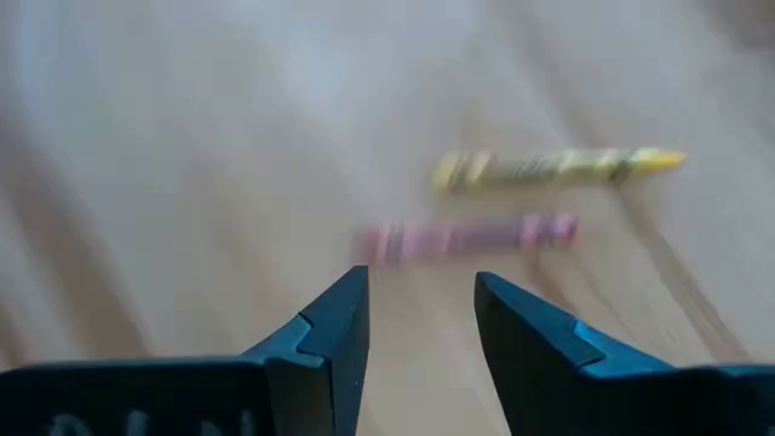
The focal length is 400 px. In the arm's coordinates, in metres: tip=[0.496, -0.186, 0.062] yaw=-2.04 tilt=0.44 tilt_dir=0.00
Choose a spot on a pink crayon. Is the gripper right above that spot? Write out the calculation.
Pink crayon: pixel (472, 236)
Going straight down, the gripper lands at: (448, 266)
Gap right in the image ~ 0.010 m
Gap up in the image ~ 0.013 m
Image right, in the arm's axes = (cos(yaw), sin(yaw)) = (cos(-2.04), sin(-2.04)) = (-0.452, -0.892)
Image up, in the arm's axes = (-sin(yaw), cos(yaw)) = (0.892, -0.452)
Move = gap right * image right + gap up * image up = 0.010 * (-0.452, -0.892) + 0.013 * (0.892, -0.452) = (0.007, -0.015) m
New position = tip + move = (0.496, -0.186) + (0.007, -0.015) = (0.503, -0.201) m
Distance to move = sqrt(0.007**2 + (-0.015)**2) = 0.017 m
Lined up (within 0.02 m)? 0.017 < 0.02, so yes
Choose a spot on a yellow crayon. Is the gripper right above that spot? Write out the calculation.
Yellow crayon: pixel (557, 167)
Going straight down, the gripper lands at: (448, 266)
Gap right in the image ~ 0.045 m
Gap up in the image ~ 0.041 m
Image right, in the arm's axes = (cos(yaw), sin(yaw)) = (cos(-2.04), sin(-2.04)) = (-0.452, -0.892)
Image up, in the arm's axes = (-sin(yaw), cos(yaw)) = (0.892, -0.452)
Move = gap right * image right + gap up * image up = 0.045 * (-0.452, -0.892) + 0.041 * (0.892, -0.452) = (0.016, -0.059) m
New position = tip + move = (0.496, -0.186) + (0.016, -0.059) = (0.512, -0.245) m
Distance to move = sqrt(0.016**2 + (-0.059)**2) = 0.061 m
Lined up (within 0.02 m)? 0.061 >= 0.02, so no
